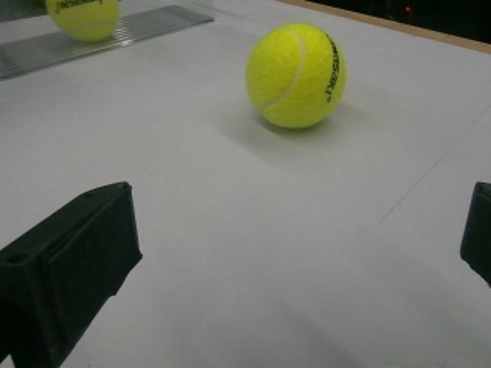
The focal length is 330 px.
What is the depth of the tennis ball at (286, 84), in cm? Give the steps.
True span ~ 6.2 cm
Edges: (259, 111), (332, 39)
Span in the image = sqrt((332 - 259)**2 + (111 - 39)**2) = 103 px
Depth = focal length * true span / span in the image = 330 * 6.2 / 103 = 19.9 cm
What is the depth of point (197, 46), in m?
0.352
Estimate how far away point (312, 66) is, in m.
0.192
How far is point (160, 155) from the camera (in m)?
0.213
